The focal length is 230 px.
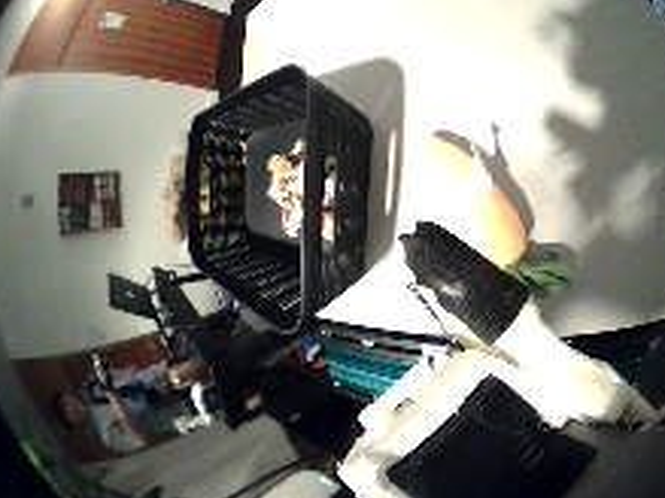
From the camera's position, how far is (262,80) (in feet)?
0.71

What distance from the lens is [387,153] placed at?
11.01 inches

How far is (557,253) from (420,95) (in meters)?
0.25

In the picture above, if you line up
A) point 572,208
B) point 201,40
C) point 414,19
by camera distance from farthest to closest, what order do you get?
point 201,40, point 414,19, point 572,208

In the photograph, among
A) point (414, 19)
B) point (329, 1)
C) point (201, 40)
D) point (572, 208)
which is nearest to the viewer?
point (572, 208)

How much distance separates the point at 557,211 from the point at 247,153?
0.57 metres

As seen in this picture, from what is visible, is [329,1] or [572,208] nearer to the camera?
[572,208]

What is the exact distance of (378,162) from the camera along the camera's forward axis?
29.2cm

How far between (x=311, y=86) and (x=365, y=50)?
0.19 metres

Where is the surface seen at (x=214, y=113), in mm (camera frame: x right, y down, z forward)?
(-218, -226, 340)

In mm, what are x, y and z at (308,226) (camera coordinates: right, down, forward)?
(-22, -20, 208)

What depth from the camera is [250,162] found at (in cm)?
49.0

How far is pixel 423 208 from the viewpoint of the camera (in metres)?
0.26

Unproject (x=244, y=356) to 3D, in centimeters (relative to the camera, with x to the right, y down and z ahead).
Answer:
(-34.1, 41.6, 83.5)

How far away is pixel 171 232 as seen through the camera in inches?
35.84

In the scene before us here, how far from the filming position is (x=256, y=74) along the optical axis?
1.455ft

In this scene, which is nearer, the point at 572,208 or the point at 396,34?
the point at 572,208

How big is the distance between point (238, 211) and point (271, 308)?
0.995 ft

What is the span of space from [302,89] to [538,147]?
0.28 metres

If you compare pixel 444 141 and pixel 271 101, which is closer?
pixel 444 141

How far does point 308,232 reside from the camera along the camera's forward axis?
210 mm

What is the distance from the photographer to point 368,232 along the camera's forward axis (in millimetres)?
324

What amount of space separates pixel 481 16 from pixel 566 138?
0.611 feet
